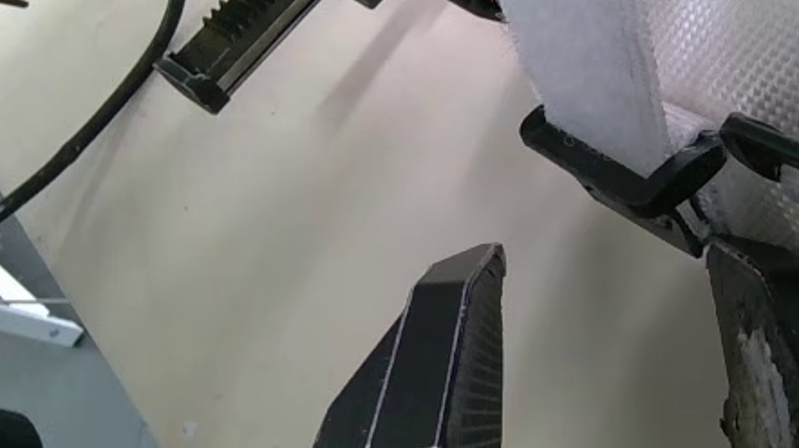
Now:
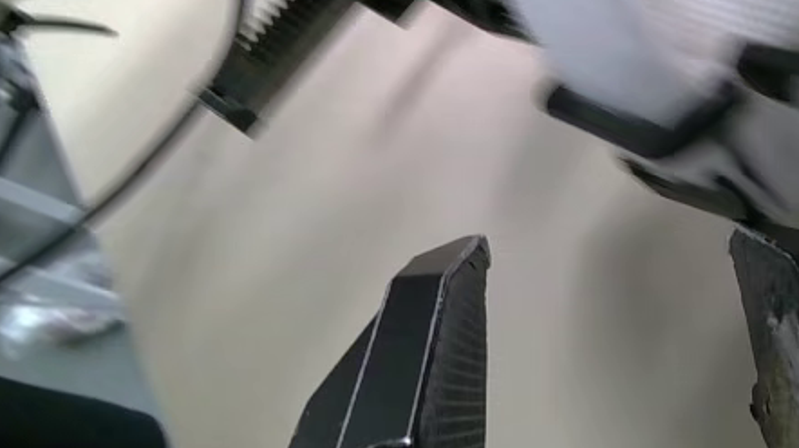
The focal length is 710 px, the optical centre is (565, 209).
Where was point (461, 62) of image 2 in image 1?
[423, 39]
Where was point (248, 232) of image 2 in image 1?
[195, 203]
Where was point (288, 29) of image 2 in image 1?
[264, 5]
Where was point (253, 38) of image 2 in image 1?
[228, 11]
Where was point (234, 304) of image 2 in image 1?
[185, 276]
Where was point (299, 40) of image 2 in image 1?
[276, 15]
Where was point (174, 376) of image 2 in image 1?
[121, 351]
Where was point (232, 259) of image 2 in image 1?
[178, 231]
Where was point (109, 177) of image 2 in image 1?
[21, 143]
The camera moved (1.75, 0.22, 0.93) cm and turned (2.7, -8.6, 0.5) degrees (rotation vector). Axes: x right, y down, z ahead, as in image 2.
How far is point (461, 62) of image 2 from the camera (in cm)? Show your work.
Same point in image 1: (423, 39)
Lens distortion: small
Without the rotation = (423, 39) rotated by (-2.7, 8.6, -0.5) degrees = (531, 78)
Shift in x = 531 - 461 = 70 px
Pixels from centre = 531 - 565 = -34 px
Depth = (focal length * move right - pixels from centre * move ahead) / shift = (710 * 1.75 - (-34) * 0.93) / 70 = (1242.5 - (-31.62)) / 70 = 1274.12 / 70 = 18.2 cm
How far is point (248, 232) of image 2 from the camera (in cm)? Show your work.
Same point in image 1: (195, 203)
Lens distortion: small
Without the rotation = (195, 203) rotated by (-2.7, 8.6, -0.5) degrees = (321, 238)
Shift in x = 321 - 248 = 73 px
Pixels from centre = 321 - 565 = -244 px
Depth = (focal length * move right - pixels from centre * move ahead) / shift = (710 * 1.75 - (-244) * 0.93) / 73 = (1242.5 - (-226.92)) / 73 = 1469.42 / 73 = 20.1 cm
